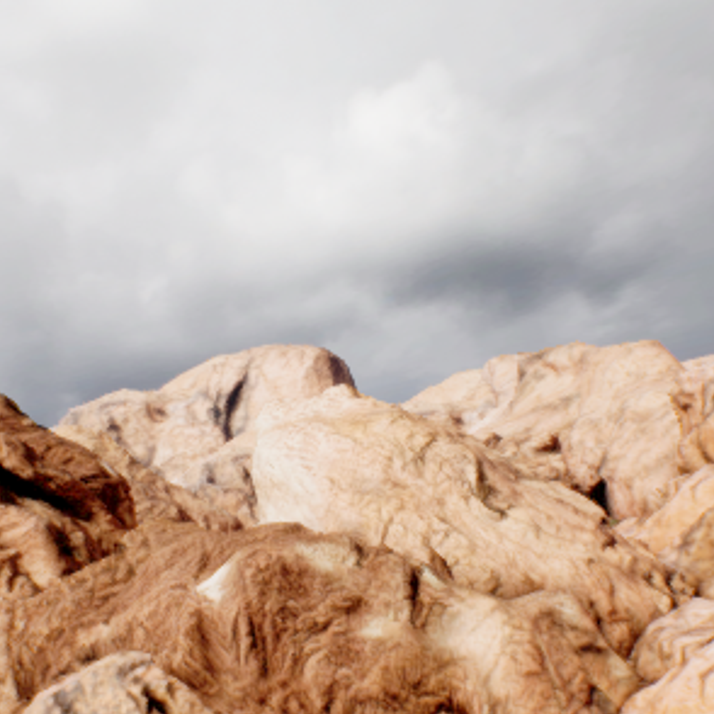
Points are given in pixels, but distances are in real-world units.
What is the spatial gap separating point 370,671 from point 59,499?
83.7 feet

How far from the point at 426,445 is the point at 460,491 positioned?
2.93 metres

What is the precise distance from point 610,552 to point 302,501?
619 inches

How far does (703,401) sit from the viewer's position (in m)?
62.5

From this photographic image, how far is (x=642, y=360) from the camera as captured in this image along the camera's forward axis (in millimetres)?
79300

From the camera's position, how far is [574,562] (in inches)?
1437

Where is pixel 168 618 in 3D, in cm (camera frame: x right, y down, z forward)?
(-734, 1022, 2910)

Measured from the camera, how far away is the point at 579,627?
3255cm

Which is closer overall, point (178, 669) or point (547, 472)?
point (178, 669)

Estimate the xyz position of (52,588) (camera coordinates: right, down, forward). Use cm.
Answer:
(-1492, 1146, 3641)

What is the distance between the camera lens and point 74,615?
108 feet

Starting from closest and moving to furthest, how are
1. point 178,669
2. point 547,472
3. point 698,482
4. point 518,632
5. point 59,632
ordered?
point 178,669
point 518,632
point 59,632
point 698,482
point 547,472

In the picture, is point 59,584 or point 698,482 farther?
point 698,482

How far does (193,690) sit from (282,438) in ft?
56.8

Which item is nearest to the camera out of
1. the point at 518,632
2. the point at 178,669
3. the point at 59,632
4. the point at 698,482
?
the point at 178,669

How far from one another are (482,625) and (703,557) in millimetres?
26743

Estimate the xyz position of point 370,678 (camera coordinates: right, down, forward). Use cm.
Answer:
(43, 1209, 2830)

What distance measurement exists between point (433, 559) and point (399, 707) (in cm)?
815

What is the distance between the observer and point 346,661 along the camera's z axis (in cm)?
2842

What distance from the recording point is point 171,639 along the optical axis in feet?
93.6

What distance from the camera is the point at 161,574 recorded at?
31.9 metres

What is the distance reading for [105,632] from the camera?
100 feet

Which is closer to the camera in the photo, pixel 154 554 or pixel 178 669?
pixel 178 669
